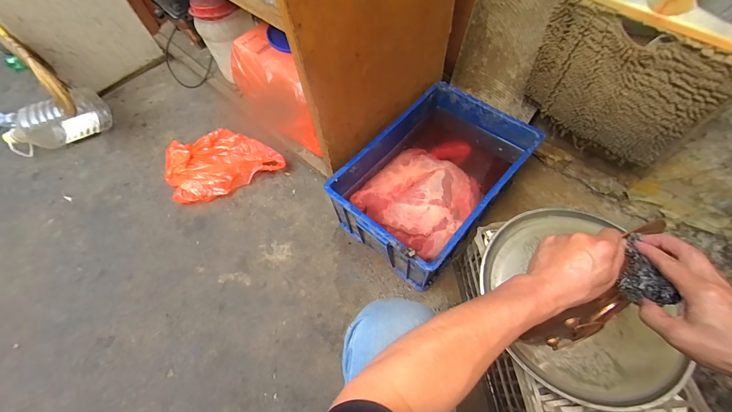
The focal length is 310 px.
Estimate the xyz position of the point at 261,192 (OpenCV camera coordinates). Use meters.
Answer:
(-0.366, -0.046, 1.084)

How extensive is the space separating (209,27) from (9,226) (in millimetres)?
989

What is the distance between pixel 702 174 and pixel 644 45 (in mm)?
402

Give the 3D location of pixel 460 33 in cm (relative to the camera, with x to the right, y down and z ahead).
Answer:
(29.1, -53.2, 95.6)

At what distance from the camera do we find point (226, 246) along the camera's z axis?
981 mm

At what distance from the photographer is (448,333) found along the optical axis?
1.053 feet

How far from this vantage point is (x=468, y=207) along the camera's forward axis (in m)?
0.885

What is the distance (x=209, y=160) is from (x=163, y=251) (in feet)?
1.163

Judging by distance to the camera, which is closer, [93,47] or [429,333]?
[429,333]

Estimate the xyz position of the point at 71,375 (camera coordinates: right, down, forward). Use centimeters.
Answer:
(-78.4, 45.1, 82.3)

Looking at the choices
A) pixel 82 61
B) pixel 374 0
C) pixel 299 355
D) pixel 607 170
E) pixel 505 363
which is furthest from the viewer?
pixel 82 61

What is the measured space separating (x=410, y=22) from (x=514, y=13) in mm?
327

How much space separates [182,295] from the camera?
0.921 meters

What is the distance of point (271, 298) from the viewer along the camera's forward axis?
896 mm

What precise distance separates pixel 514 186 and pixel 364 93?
597mm

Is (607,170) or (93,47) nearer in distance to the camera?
(607,170)

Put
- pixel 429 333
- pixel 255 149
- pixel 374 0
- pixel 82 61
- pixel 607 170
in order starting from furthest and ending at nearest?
pixel 82 61, pixel 255 149, pixel 607 170, pixel 374 0, pixel 429 333

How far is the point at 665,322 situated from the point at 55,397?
1277mm

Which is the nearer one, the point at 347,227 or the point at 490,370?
the point at 490,370

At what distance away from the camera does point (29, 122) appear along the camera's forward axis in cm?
113.2

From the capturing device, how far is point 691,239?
85.8 centimetres

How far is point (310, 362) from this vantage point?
32.12 inches

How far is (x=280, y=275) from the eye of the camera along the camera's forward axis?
3.047 feet
